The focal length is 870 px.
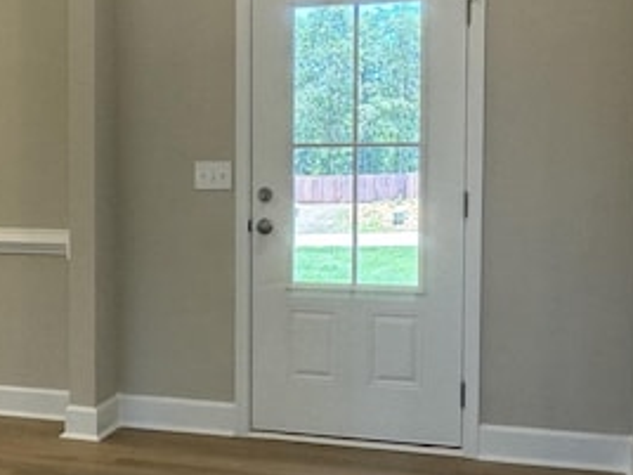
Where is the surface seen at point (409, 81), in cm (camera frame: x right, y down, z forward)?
(36, -63, 361)

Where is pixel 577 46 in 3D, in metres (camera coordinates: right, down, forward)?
(0.97, -0.73, 3.53)

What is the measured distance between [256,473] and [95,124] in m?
1.56

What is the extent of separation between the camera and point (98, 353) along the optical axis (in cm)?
368

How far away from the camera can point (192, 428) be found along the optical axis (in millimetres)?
3855

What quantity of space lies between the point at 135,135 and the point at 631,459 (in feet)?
7.74

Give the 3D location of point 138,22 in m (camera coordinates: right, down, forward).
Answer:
(-0.79, -0.95, 3.76)

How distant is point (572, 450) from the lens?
12.0 ft

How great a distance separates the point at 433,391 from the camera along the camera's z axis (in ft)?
12.2

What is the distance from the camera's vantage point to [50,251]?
3897mm

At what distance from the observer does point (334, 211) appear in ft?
12.1

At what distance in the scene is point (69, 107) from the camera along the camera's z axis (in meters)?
3.61

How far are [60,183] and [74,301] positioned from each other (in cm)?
58

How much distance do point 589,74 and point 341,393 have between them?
1599mm

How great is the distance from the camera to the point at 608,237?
3579 millimetres

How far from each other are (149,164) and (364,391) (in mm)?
1340

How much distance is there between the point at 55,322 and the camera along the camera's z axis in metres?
3.91

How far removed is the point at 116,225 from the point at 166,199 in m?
0.25
